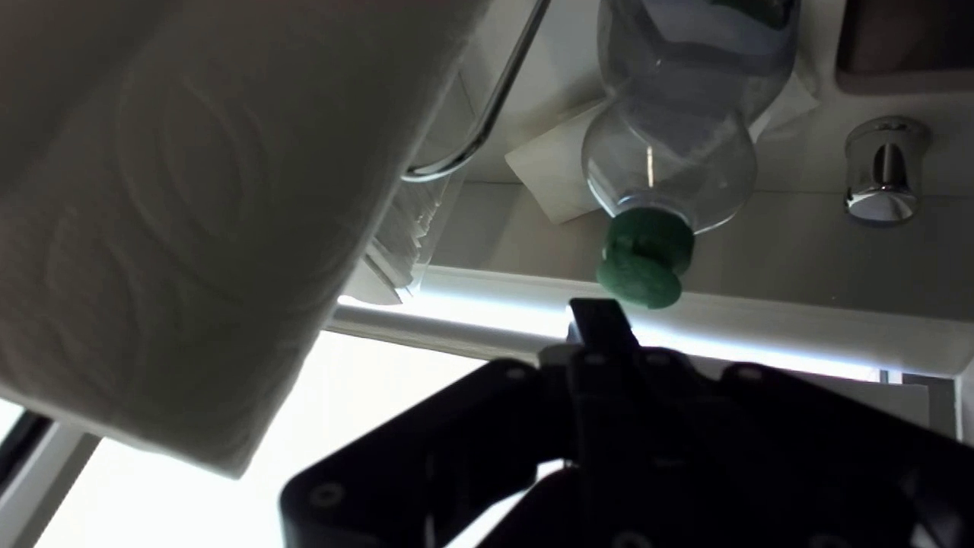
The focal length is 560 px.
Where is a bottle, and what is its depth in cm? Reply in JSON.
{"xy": [695, 54], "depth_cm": 21.2}
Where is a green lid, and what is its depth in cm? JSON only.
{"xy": [647, 252], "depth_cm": 18.5}
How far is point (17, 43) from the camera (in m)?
0.080
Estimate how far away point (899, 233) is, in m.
0.410
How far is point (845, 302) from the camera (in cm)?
40.1
